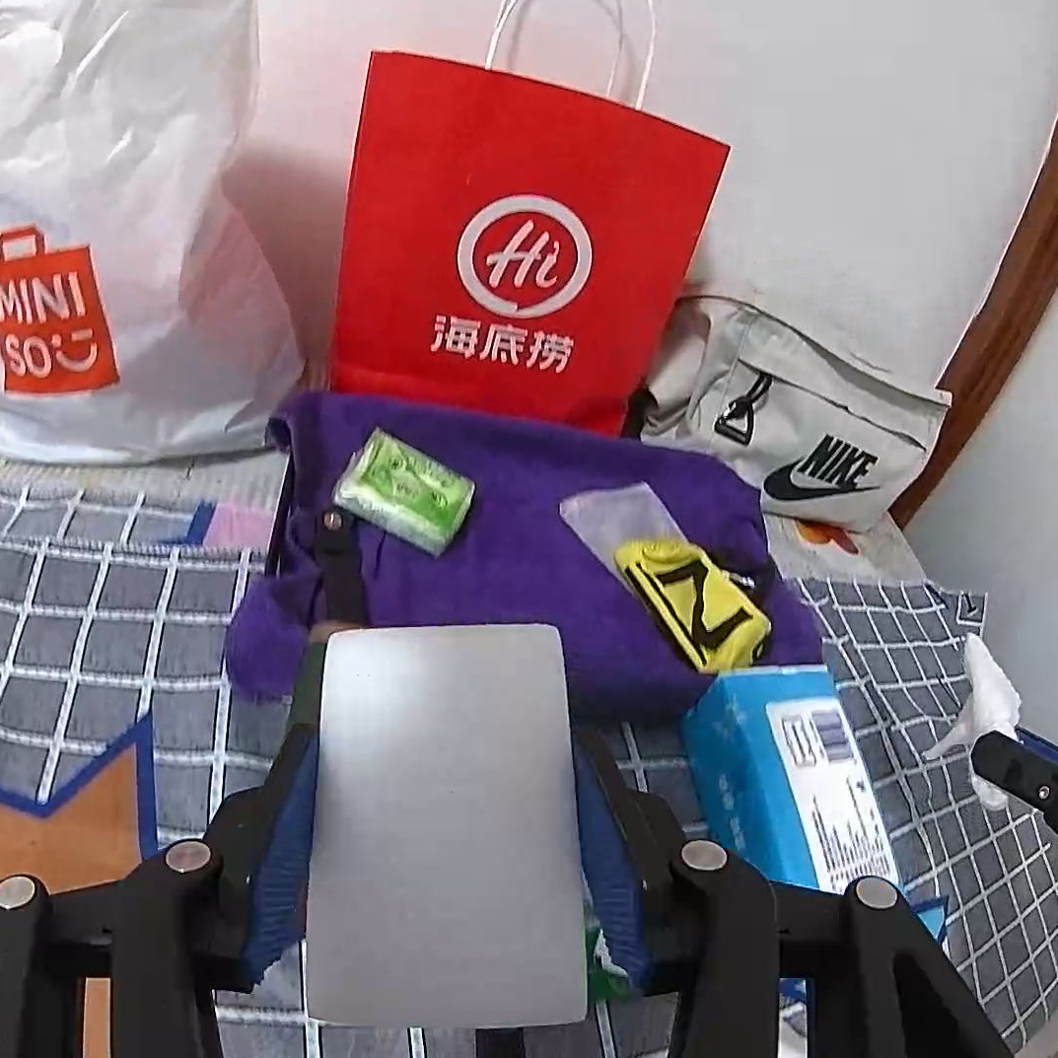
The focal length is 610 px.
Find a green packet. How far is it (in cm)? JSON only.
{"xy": [405, 489], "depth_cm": 35.8}
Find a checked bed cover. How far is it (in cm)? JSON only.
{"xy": [60, 612], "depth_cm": 29.0}
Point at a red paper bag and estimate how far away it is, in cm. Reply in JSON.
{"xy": [514, 267], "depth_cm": 34.5}
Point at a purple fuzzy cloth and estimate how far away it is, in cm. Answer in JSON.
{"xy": [514, 553], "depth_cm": 38.2}
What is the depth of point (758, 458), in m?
0.45
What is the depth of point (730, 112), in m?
0.34
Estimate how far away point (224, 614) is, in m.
0.31
